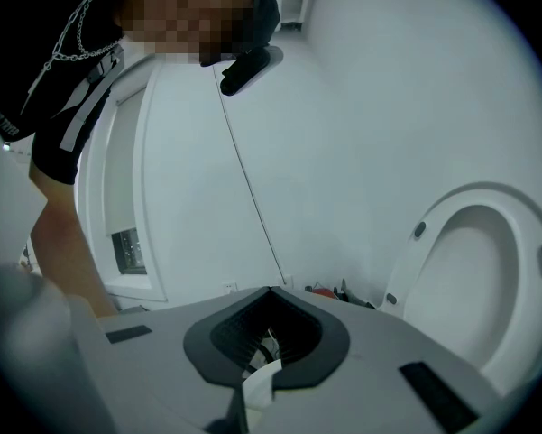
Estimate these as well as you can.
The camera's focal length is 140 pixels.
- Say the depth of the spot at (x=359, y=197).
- 74.2 centimeters
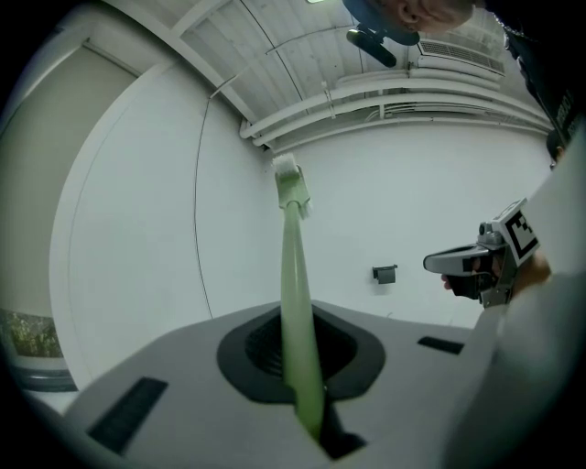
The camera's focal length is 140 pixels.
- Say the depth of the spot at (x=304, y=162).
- 140.6 centimeters
